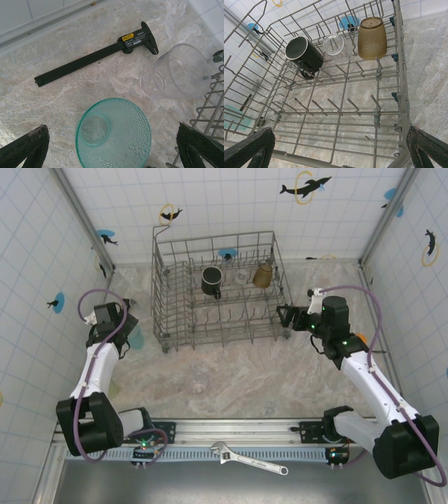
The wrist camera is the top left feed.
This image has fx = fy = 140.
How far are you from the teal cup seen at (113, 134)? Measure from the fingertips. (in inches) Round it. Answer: Roughly 5in.
